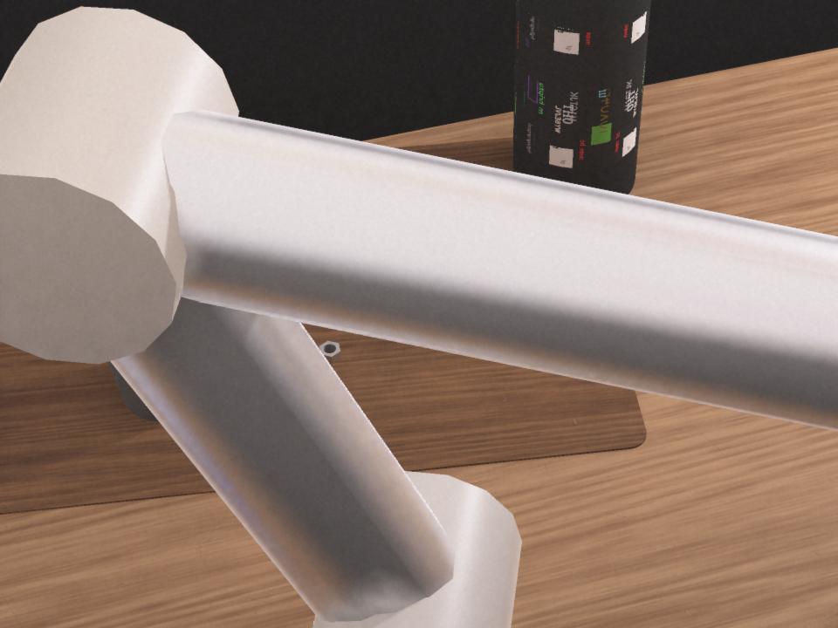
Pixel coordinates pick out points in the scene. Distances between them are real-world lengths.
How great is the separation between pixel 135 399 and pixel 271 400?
424 millimetres

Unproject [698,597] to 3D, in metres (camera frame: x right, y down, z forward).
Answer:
(0.157, 0.159, 0.952)

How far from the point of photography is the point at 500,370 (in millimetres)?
1079

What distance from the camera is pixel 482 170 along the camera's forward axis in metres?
0.588

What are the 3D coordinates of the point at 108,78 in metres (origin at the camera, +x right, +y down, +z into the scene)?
(-0.106, -0.080, 0.577)

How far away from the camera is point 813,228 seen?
1.171 metres

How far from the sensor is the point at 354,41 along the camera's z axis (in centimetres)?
152.2

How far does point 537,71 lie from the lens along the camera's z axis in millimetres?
1113

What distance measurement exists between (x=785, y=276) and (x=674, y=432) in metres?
0.483

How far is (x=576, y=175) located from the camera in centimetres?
116.0

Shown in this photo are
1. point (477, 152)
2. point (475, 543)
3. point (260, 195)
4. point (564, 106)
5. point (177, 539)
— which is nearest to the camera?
point (260, 195)

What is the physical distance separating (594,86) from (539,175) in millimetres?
89

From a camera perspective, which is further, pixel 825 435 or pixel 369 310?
pixel 825 435

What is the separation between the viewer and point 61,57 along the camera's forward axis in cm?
58.5

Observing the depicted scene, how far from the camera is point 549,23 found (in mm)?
1081

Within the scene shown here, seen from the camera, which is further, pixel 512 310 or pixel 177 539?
pixel 177 539

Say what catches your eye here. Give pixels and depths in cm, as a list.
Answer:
- nut (331, 348): 109.2 cm

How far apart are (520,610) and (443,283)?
1.387 feet
